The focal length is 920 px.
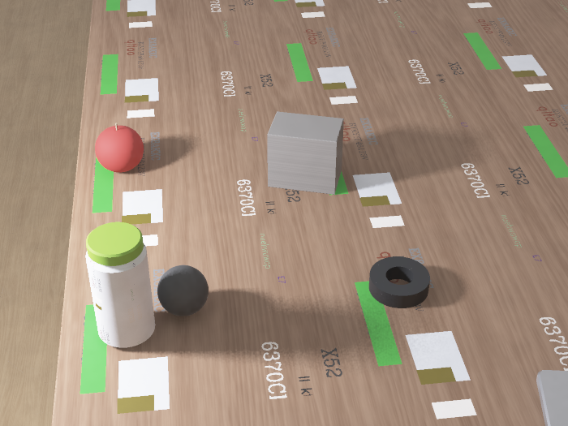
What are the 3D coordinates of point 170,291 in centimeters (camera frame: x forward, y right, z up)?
(99.3, -12.3, -8.5)

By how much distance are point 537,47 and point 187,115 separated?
0.61 metres

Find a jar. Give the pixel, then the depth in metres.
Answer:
(120,284), 0.927 metres

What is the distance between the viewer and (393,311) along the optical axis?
1.03 meters

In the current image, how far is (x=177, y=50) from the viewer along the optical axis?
60.86 inches

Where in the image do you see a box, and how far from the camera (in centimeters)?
(305, 152), 118.2 centimeters

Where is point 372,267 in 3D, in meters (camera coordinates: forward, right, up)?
(1.065, 0.103, -0.063)

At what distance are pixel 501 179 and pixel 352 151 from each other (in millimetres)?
208

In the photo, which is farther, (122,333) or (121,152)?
(121,152)

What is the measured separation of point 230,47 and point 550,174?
0.59m

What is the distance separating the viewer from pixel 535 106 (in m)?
1.40

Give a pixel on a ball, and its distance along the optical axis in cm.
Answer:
[182,290], 99.1 cm

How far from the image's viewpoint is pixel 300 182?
3.974 ft

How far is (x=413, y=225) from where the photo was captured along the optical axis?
1159 millimetres

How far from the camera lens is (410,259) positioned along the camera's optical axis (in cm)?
107.7

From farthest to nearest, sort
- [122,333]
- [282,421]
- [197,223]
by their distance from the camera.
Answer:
1. [197,223]
2. [122,333]
3. [282,421]

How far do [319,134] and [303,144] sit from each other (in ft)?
0.08

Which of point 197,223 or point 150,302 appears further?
point 197,223

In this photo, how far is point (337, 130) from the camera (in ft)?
3.89

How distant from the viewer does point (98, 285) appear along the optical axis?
933mm
